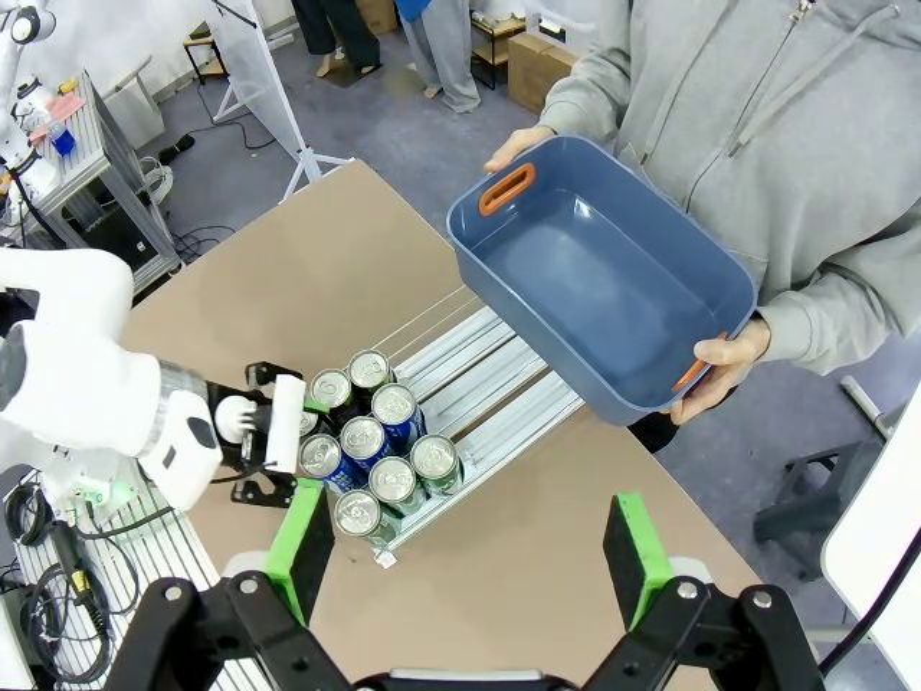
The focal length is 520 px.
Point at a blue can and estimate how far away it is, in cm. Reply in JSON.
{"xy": [395, 406], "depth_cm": 59.5}
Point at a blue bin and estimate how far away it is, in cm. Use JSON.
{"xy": [602, 274], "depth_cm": 57.8}
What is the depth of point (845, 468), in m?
1.103
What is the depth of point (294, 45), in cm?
272.4
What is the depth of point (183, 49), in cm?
244.9
